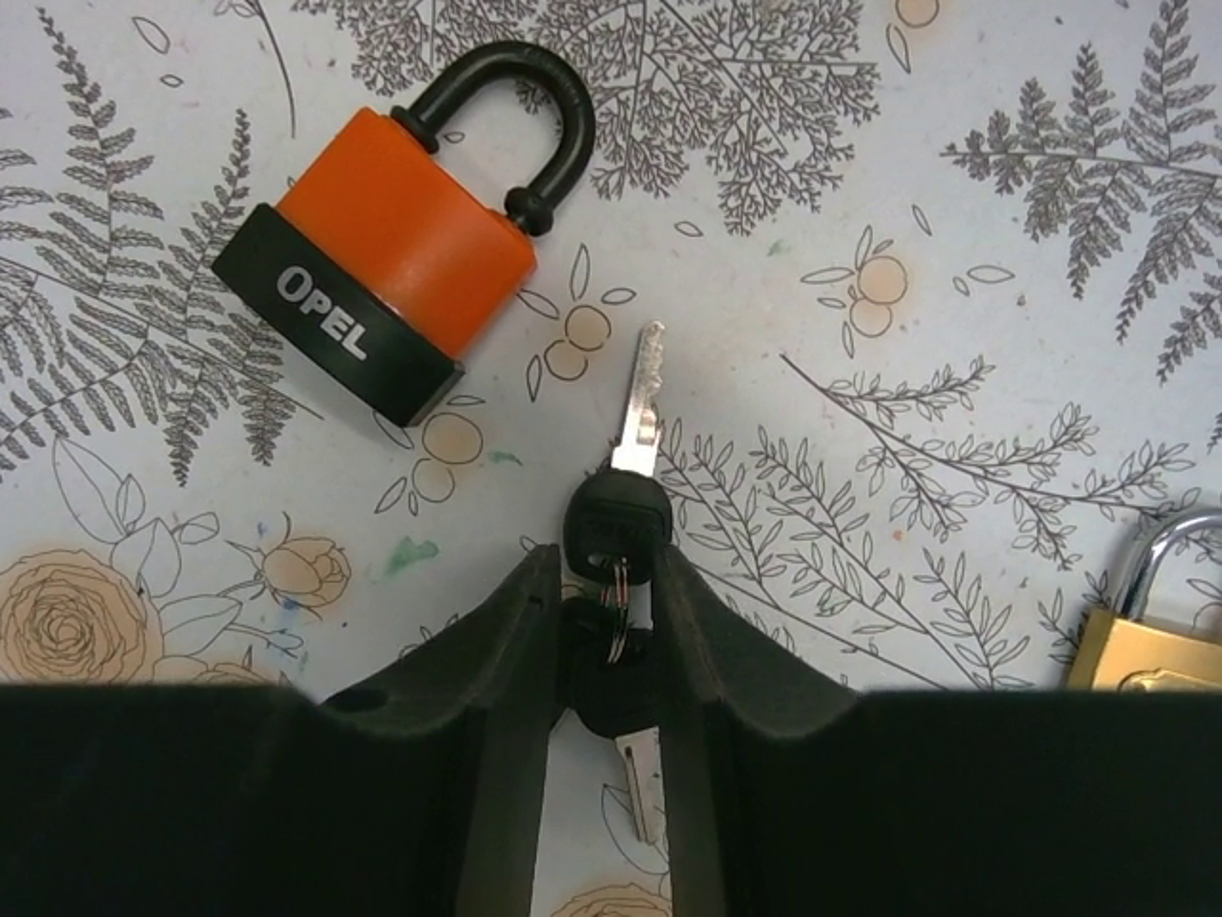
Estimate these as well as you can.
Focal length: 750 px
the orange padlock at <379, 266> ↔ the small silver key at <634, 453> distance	0.062 metres
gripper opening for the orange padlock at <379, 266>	0.041 metres
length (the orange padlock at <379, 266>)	0.072 metres
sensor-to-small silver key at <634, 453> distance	0.157 metres
